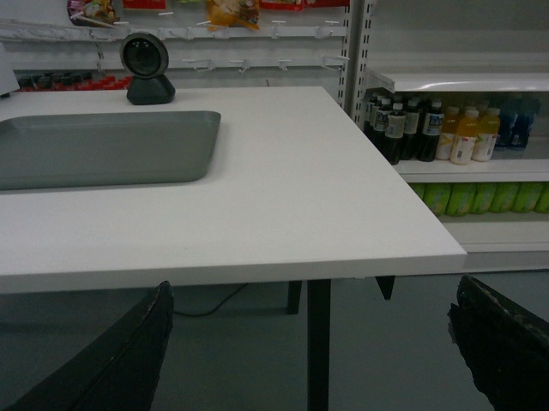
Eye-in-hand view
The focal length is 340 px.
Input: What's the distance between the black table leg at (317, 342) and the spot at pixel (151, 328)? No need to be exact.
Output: about 59 cm
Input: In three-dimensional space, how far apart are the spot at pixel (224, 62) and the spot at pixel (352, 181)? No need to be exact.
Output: about 111 cm
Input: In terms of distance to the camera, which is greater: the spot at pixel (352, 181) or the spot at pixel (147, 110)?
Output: the spot at pixel (147, 110)
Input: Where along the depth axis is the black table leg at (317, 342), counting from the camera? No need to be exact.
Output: about 62 cm
